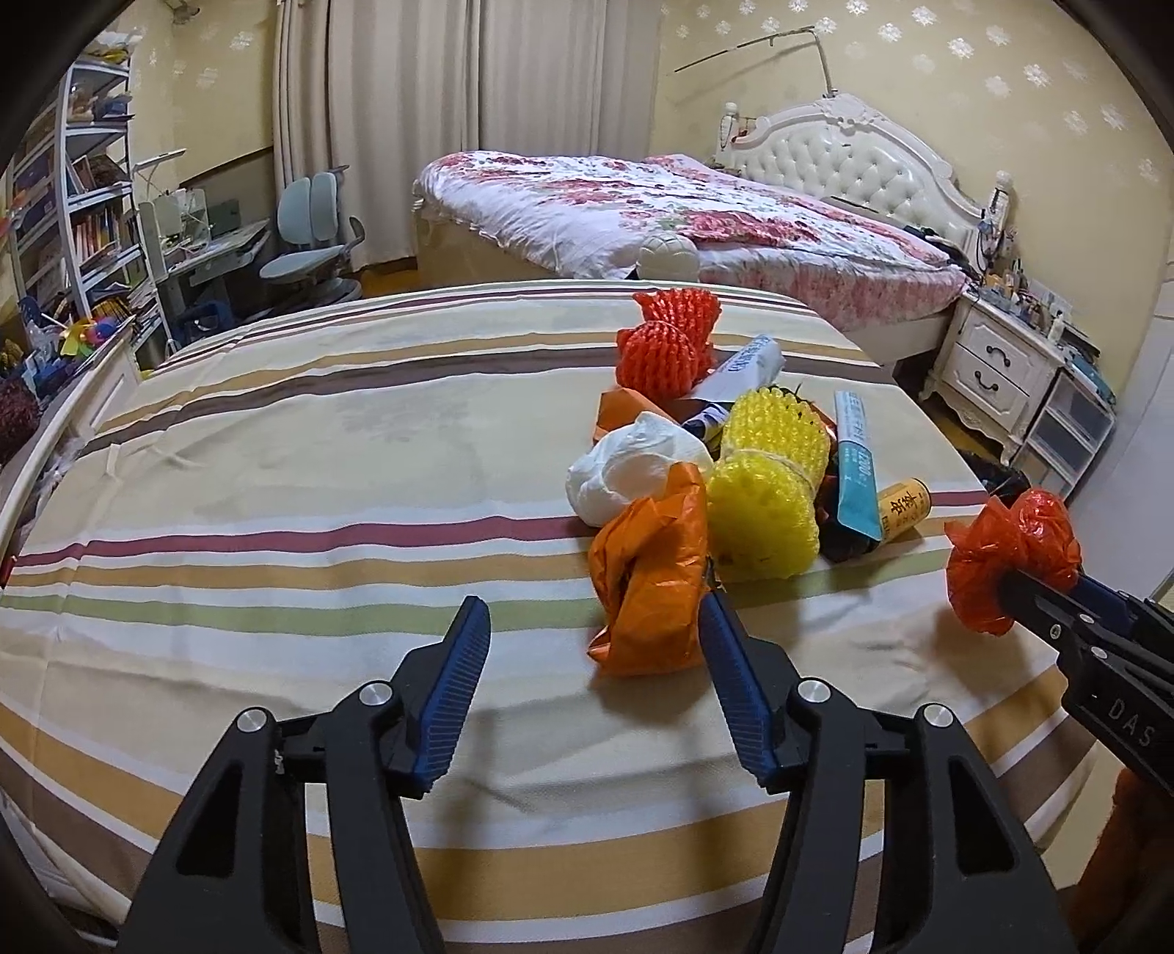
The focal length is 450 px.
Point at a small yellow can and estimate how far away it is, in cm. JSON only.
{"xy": [905, 506], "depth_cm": 17.2}
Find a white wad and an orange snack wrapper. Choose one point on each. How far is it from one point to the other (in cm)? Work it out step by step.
White wad: at (635, 477), depth ≈ 15.9 cm
Orange snack wrapper: at (649, 588), depth ≈ 12.4 cm
Difference in the image plane ≈ 3.2 cm
Depth difference = 15.9 − 12.4 = 3.5 cm
Distance = √(difference in the image plane² + depth difference²) = √(3.2² + 3.5²) = 4.7 cm
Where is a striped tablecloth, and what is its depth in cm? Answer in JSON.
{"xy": [294, 477], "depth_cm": 19.7}
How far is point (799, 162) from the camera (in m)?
1.84
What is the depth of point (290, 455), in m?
0.21
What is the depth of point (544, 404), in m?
0.24
